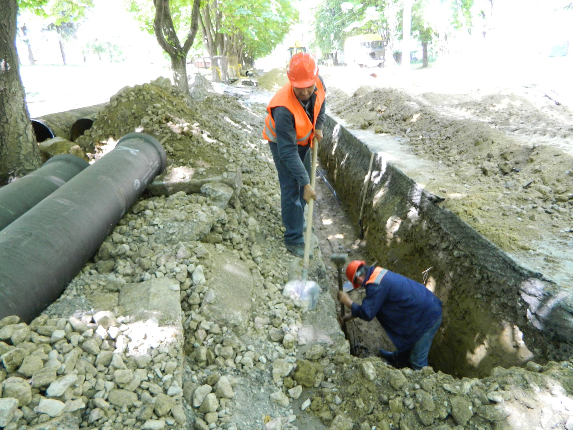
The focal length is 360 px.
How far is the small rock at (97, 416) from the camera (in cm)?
167.0
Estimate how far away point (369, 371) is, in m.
2.289
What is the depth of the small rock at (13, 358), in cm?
165.5
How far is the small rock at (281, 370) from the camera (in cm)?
241.8
